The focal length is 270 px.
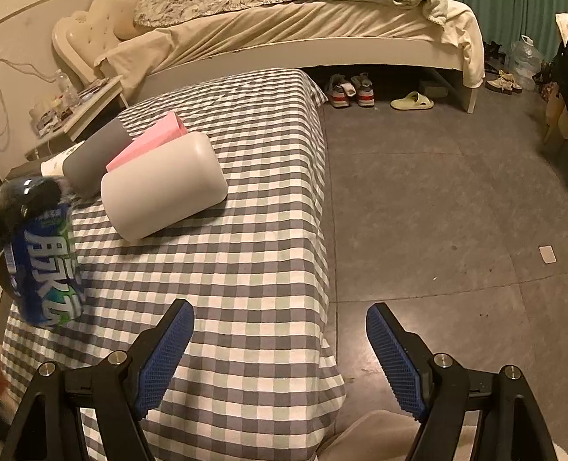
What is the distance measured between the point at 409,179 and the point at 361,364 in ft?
2.135

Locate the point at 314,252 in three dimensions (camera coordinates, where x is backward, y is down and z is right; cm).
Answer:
(-20.7, 1.7, 2.3)

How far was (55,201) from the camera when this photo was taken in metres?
0.135

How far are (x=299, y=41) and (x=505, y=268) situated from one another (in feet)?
3.741

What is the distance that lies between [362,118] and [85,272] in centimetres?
122.9

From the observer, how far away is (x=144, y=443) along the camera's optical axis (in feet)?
0.143

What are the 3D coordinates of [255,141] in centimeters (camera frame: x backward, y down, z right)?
(-29.2, -10.1, -3.2)

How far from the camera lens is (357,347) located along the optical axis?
23.85 inches

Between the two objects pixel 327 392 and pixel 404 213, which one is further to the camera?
pixel 404 213

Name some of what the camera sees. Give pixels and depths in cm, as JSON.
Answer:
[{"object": "bed", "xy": [281, 26], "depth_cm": 89.9}, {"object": "pink box", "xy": [150, 139], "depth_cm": 23.4}, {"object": "checked cloth", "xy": [246, 253], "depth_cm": 20.6}, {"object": "grey cylinder", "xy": [95, 152], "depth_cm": 26.0}, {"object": "white cylinder", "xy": [163, 187], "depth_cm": 19.4}]

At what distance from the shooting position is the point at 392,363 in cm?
8.4

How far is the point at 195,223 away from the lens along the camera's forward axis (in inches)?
9.21

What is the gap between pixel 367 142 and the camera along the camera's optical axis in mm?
1037

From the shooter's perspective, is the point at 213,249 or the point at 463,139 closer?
the point at 213,249

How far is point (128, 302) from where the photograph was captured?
0.196m

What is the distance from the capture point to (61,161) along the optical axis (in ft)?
0.911

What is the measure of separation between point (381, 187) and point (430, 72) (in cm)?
109.9

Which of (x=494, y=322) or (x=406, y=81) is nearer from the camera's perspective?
(x=494, y=322)
